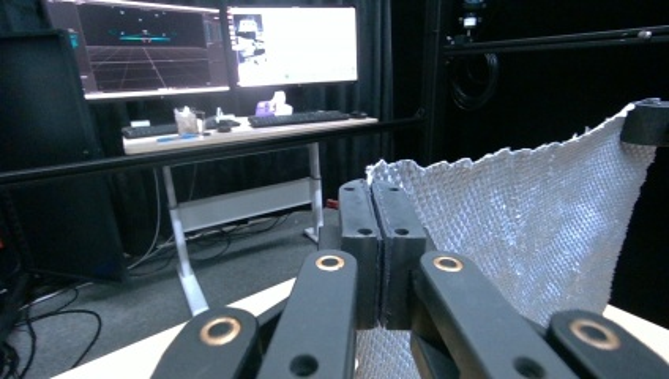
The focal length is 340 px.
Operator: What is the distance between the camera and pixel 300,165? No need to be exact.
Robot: about 2.3 metres
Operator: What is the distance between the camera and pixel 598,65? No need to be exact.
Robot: about 1.1 metres
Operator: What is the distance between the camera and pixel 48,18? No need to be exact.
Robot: about 1.1 metres
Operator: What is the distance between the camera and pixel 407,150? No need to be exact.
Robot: about 1.5 metres
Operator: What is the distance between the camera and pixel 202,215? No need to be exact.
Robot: about 1.6 metres
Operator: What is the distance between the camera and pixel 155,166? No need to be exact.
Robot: about 1.0 metres
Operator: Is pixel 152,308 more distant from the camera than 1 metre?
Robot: yes
